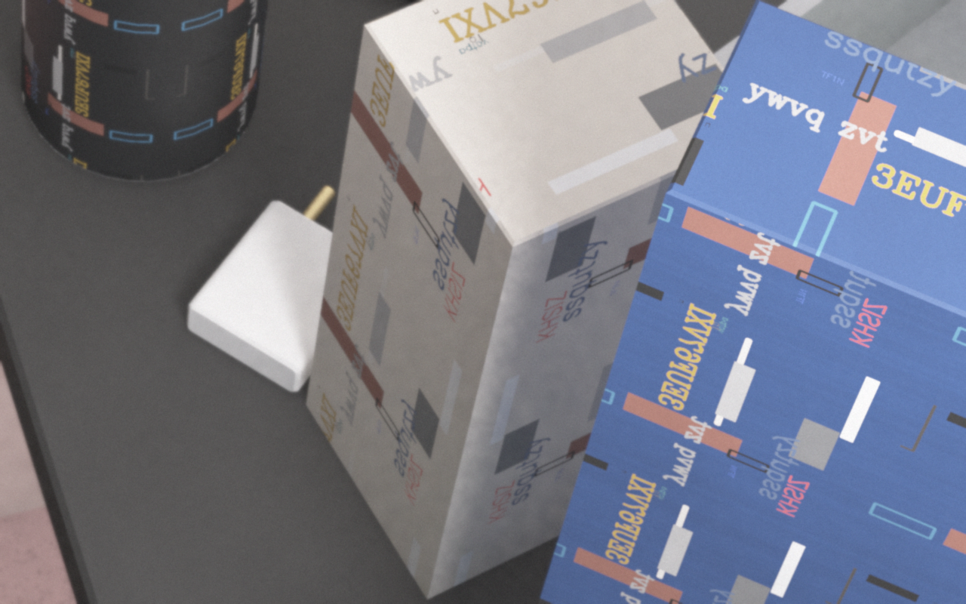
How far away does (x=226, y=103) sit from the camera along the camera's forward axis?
0.998 m

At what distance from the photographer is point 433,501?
918mm

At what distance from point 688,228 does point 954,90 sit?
6.4 centimetres

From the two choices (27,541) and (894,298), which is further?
(27,541)

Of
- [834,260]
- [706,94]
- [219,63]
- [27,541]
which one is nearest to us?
[834,260]

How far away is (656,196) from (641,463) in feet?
0.313

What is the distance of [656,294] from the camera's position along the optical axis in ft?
2.242

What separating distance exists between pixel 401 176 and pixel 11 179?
0.216 meters

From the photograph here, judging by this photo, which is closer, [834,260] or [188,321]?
[834,260]

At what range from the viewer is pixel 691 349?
695 mm

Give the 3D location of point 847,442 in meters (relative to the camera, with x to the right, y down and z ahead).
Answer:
(0.077, 0.030, 0.699)

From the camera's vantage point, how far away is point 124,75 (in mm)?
966

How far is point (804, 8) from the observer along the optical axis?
3.250ft

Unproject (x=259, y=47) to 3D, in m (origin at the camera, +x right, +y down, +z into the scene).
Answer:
(-0.068, -0.077, 1.000)

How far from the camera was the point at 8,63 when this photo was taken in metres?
1.036

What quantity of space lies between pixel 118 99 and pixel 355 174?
0.442 ft

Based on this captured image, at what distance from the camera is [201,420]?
3.214 feet
